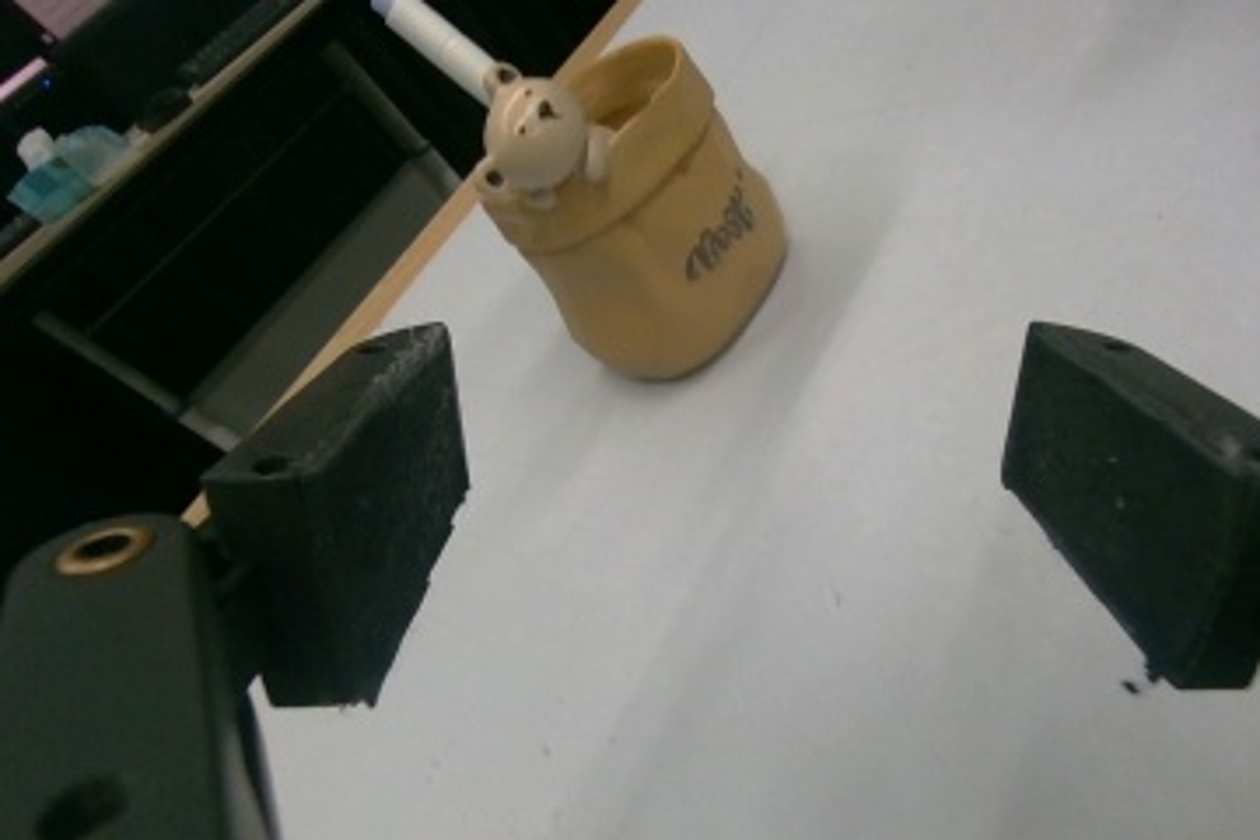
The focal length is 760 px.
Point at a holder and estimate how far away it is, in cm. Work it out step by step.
Pixel: (656, 246)
Opposite edges: (552, 79), (728, 344)
Span in the image = sqrt((728 - 552)^2 + (344 - 79)^2) = 318 px
Physical span: about 9.4 cm
Distance from the camera = focal length * physical span / span in the image = 760 * 9.4 / 318 = 22.5 cm
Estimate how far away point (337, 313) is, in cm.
165.2
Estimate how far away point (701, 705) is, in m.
0.176
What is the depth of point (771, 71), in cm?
36.5
